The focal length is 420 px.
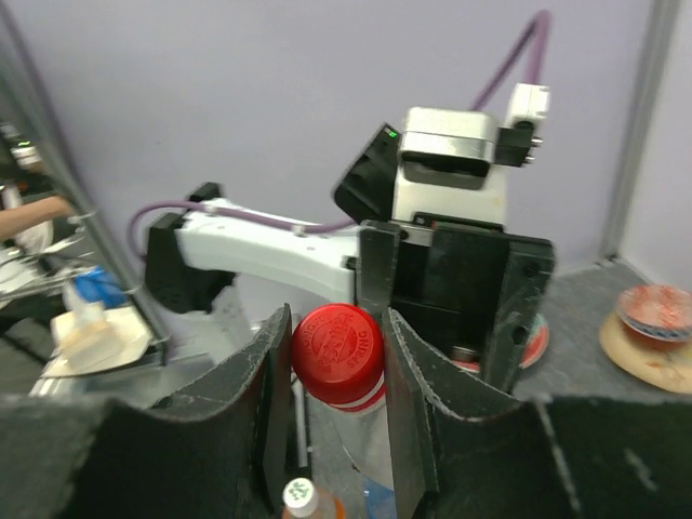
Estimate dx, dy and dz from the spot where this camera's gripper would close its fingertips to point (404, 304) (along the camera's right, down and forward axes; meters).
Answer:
(0.037, 0.005, 0.097)

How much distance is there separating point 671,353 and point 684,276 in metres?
0.179

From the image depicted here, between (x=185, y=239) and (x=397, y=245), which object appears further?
(x=185, y=239)

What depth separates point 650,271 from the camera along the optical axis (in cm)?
86.1

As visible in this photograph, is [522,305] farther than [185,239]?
No

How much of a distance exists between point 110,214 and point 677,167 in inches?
40.04

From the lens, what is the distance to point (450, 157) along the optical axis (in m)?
0.187

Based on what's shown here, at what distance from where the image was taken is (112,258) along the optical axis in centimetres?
78.5

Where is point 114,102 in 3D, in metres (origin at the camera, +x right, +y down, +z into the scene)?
(-0.363, -0.249, 0.661)

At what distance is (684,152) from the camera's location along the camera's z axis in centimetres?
71.8

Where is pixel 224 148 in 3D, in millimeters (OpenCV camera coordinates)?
(-206, -192, 725)

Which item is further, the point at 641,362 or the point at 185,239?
the point at 641,362

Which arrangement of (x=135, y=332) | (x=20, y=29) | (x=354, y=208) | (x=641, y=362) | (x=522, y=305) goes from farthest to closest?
1. (x=135, y=332)
2. (x=641, y=362)
3. (x=20, y=29)
4. (x=354, y=208)
5. (x=522, y=305)

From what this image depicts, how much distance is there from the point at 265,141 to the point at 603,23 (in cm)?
59.4

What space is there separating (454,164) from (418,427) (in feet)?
0.465

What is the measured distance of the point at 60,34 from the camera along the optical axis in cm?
60.2

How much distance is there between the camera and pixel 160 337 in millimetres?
907

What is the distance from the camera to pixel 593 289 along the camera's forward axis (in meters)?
0.856

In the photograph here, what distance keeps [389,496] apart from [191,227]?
367 mm

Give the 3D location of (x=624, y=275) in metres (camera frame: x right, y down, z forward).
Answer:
(0.583, 0.031, 0.870)

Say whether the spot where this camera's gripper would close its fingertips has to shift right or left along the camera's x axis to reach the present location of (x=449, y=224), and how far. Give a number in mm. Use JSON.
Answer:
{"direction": "right", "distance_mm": 58}

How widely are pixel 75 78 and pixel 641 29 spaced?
36.09 inches

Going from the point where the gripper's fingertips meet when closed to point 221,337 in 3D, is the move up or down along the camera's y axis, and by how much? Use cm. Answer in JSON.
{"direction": "down", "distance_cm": 7.3}

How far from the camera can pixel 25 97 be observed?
618 millimetres

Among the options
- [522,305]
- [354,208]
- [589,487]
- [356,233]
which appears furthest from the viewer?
[356,233]

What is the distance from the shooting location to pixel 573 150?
0.815m

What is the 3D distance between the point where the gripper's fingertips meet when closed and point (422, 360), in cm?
5.5
